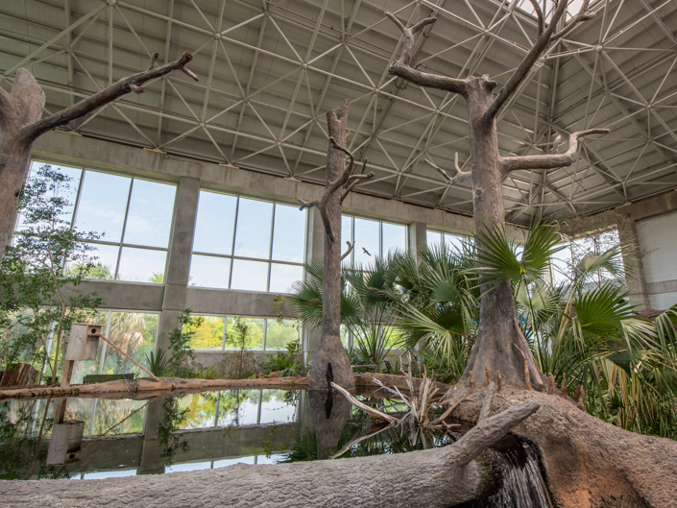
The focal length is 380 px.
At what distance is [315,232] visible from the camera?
42.3 ft

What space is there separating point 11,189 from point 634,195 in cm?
1861

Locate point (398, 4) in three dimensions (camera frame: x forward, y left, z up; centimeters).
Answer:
(937, -154, 628)

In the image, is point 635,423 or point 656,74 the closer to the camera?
point 635,423

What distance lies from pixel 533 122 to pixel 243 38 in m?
9.75

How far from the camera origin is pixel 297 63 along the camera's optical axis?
33.2 feet

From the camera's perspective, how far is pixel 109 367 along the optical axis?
33.7ft

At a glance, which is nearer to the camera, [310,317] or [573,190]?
[310,317]

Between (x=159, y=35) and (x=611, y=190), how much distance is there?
1645 cm

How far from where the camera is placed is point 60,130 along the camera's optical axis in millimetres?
10505

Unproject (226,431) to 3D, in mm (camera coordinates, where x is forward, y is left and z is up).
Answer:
(3509, 1028, -1636)

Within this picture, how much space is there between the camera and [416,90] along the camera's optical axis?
11.5 metres

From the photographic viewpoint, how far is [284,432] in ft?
11.1

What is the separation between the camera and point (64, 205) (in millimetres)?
8840

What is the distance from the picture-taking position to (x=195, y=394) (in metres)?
6.56

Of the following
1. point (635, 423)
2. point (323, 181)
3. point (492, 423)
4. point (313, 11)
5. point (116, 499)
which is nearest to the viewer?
point (116, 499)

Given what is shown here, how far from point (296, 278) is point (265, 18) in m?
7.52

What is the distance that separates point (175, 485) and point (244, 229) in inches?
458

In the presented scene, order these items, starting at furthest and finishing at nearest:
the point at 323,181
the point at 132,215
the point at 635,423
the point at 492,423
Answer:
the point at 323,181
the point at 132,215
the point at 635,423
the point at 492,423

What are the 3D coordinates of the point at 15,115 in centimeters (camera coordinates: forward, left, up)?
(461, 385, 166)

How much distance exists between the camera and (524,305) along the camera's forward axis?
12.5 ft

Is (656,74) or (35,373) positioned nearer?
(35,373)

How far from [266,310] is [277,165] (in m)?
5.00
